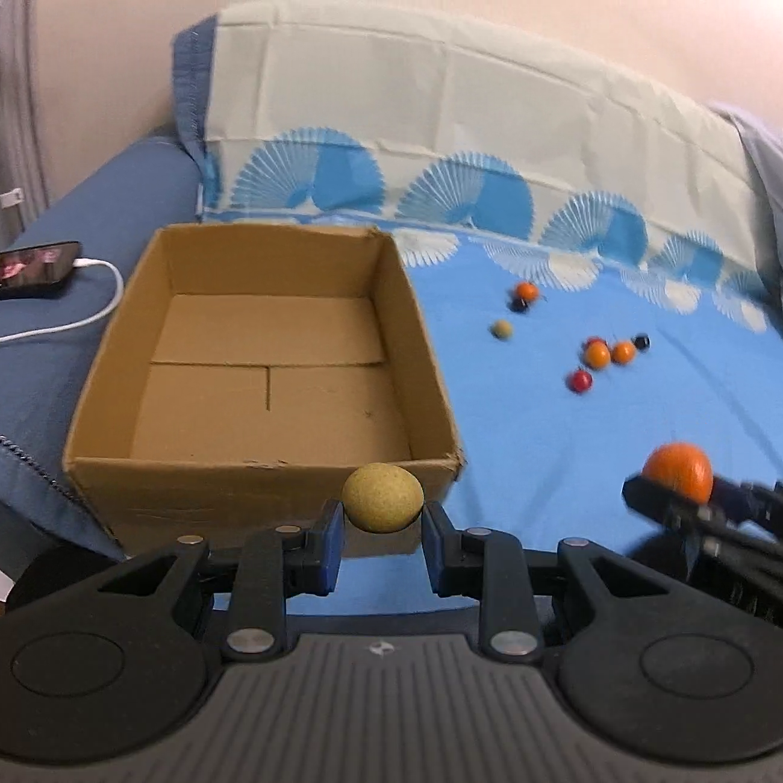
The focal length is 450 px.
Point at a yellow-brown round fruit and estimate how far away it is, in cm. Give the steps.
Location: (382, 497)
Edges: (341, 498), (424, 498)
Apparent span = 424 - 341 = 83 px
Physical span ≈ 2.8 cm
Distance = focal length × physical span / apparent span = 450 × 2.8 / 83 = 15.2 cm
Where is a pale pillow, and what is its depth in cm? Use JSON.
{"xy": [458, 121], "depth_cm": 67.6}
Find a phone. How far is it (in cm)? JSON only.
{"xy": [12, 274], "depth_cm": 29.7}
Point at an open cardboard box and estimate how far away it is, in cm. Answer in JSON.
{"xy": [253, 488], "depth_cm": 28.7}
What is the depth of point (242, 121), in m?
0.63
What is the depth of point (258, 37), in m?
0.54
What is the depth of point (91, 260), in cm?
33.8
